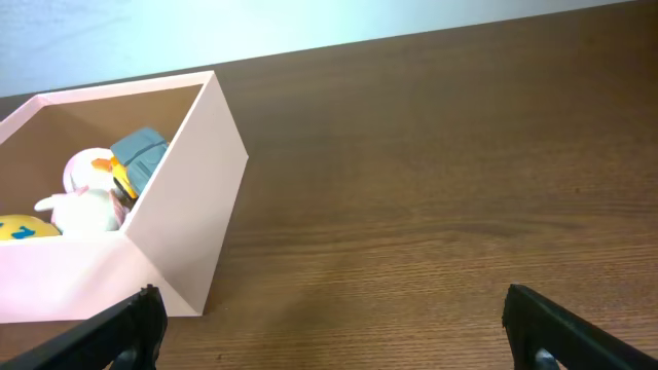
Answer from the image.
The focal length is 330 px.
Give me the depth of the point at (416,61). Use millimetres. Around 490 millimetres.
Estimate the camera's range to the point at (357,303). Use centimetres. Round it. Around 24 centimetres.
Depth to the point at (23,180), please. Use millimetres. Around 304 millimetres.
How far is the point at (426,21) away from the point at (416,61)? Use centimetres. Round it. Around 11 centimetres.
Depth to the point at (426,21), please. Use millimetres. Around 549 millimetres.
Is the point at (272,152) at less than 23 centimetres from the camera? Nope.
